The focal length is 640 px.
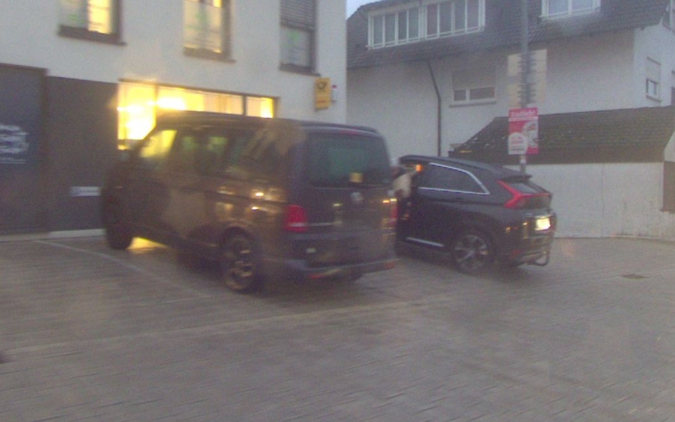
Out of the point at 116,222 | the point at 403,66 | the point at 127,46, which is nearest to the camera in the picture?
the point at 116,222

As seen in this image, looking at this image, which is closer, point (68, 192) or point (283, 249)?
point (283, 249)

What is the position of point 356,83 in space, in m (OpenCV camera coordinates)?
(0.81, -5.50, 28.62)

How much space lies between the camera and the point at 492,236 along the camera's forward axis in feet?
31.5

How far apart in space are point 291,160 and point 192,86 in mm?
6611

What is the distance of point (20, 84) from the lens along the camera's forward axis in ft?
33.4

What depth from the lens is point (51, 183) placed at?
1046 cm

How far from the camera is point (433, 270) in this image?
9.52 m

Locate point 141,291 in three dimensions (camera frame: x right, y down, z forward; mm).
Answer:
(-2095, 826, 6730)

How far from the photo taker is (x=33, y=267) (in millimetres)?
7411

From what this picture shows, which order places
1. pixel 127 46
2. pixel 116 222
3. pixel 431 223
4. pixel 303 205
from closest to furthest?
pixel 303 205 → pixel 116 222 → pixel 431 223 → pixel 127 46

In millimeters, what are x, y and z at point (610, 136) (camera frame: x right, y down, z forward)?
(8017, -2114, 19395)

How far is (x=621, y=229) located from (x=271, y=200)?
1492cm

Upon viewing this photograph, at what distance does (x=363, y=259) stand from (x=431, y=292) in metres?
1.30

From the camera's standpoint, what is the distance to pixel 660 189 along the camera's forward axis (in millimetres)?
18279

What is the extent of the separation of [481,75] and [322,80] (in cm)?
1199

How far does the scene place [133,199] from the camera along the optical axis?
877 cm

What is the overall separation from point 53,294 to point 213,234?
1.96m

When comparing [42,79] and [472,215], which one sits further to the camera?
[42,79]

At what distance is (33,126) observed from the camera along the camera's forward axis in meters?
10.4

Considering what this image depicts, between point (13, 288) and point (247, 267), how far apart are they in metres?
2.46

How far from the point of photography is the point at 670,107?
2025cm

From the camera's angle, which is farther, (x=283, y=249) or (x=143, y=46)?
(x=143, y=46)
